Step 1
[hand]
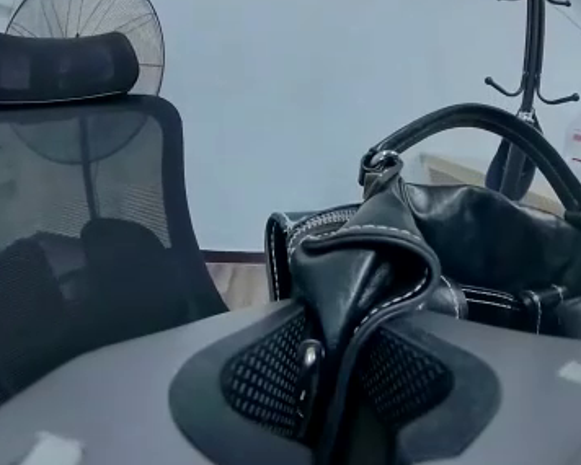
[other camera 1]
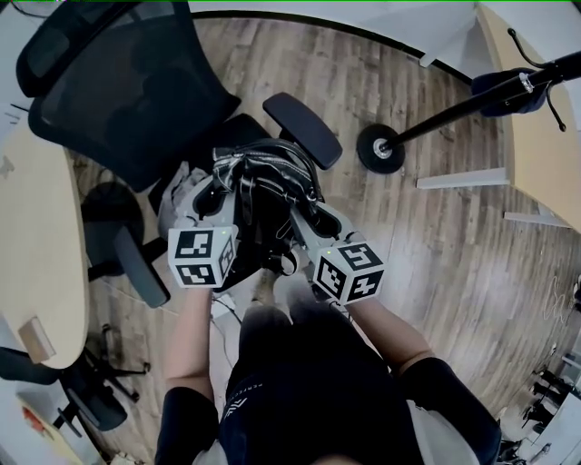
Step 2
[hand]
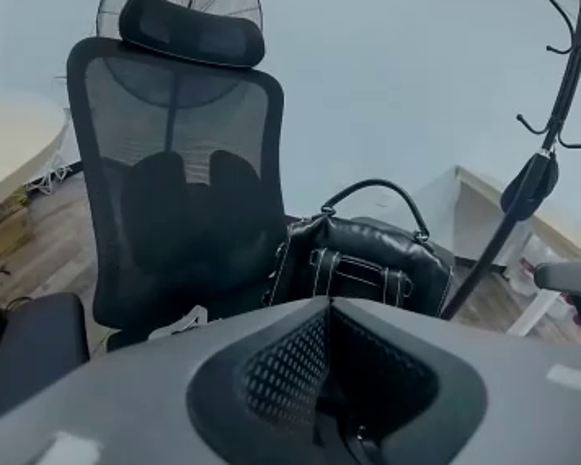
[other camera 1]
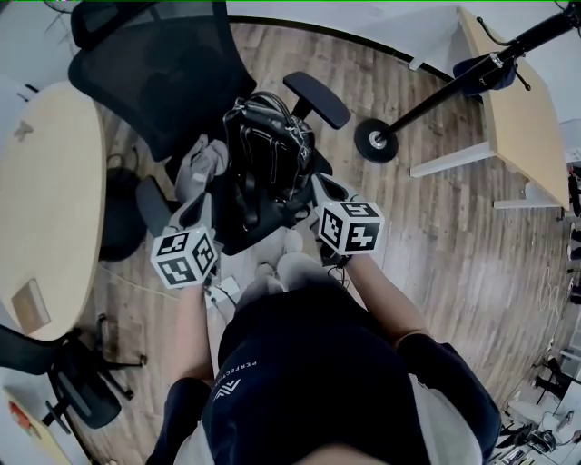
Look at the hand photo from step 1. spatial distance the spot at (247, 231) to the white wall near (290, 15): 113.0 centimeters
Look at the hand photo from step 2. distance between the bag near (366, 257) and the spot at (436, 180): 147.4 centimeters
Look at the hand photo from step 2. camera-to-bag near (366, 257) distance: 21.4 centimeters
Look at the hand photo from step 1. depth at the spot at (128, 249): 37.7 centimeters
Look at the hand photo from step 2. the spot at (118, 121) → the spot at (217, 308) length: 44.6 centimeters
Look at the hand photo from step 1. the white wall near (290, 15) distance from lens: 86.9 centimeters
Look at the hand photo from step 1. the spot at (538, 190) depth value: 60.3 centimeters
